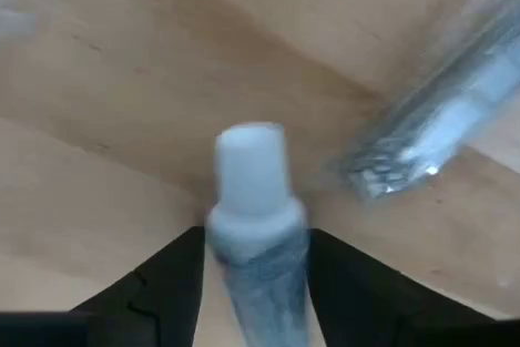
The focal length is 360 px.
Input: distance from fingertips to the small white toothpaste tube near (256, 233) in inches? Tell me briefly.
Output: I'd put it at 0.4 inches.
